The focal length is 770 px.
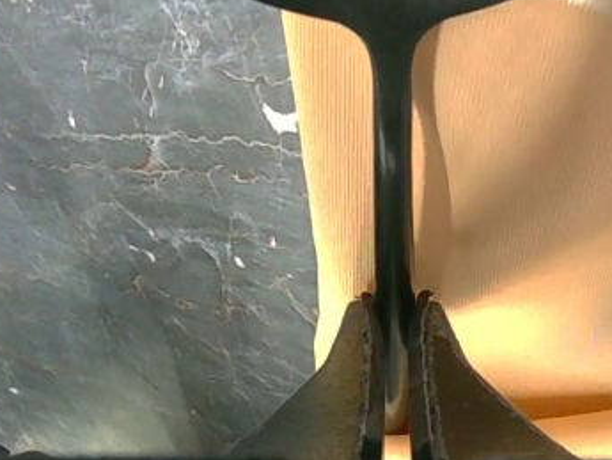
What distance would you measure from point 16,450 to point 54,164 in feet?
0.734

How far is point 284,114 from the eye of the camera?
6.34 inches

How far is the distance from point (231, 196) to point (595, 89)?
94mm

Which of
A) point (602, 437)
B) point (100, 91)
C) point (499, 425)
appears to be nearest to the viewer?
point (499, 425)

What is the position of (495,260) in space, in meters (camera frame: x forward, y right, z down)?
(0.150, 0.038, 0.006)

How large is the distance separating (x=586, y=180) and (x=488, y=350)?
0.169 ft

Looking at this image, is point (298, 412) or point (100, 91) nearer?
point (298, 412)

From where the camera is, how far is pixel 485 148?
0.135 meters

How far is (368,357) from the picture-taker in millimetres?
110

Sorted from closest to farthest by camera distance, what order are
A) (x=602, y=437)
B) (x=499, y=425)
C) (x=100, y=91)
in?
(x=499, y=425), (x=602, y=437), (x=100, y=91)

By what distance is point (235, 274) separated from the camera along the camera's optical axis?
0.207 m

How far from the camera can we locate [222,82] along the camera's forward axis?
16.4 cm

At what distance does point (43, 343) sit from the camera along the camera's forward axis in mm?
292

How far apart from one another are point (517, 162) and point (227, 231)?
0.278 ft

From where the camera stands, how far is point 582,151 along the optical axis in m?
0.126

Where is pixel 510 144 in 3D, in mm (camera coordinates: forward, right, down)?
(133, 36, -15)

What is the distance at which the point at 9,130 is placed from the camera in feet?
0.702

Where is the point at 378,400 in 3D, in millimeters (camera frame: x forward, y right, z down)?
(96, 9, 21)

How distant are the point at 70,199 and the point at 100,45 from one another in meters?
0.059

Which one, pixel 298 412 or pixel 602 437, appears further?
pixel 602 437

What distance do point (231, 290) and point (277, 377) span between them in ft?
0.113

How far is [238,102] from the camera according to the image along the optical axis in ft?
0.542
